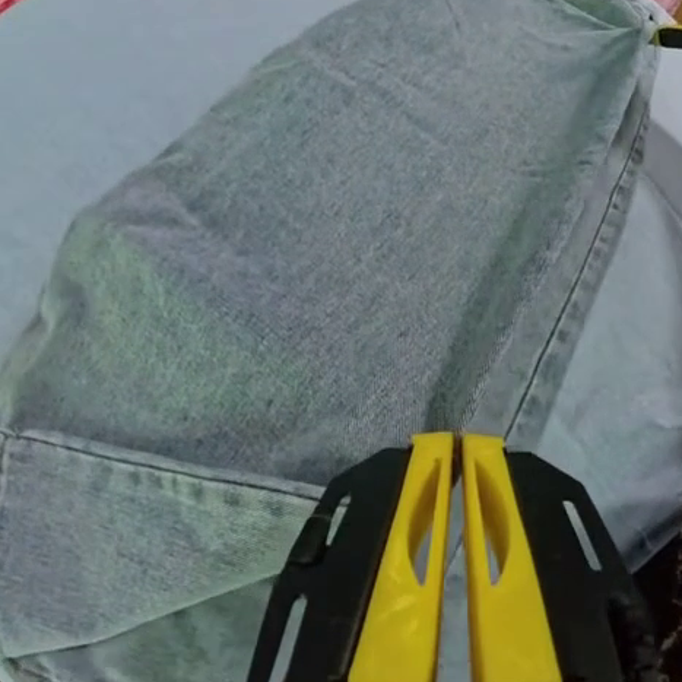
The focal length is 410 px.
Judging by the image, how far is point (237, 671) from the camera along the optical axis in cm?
16.9

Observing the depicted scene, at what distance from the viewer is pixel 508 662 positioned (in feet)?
0.161

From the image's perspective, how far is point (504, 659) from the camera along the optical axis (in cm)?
5.0

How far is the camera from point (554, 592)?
5.9cm

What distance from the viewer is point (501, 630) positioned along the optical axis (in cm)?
5.5

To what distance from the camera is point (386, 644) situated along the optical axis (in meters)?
0.057

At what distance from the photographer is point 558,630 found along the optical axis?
52 mm
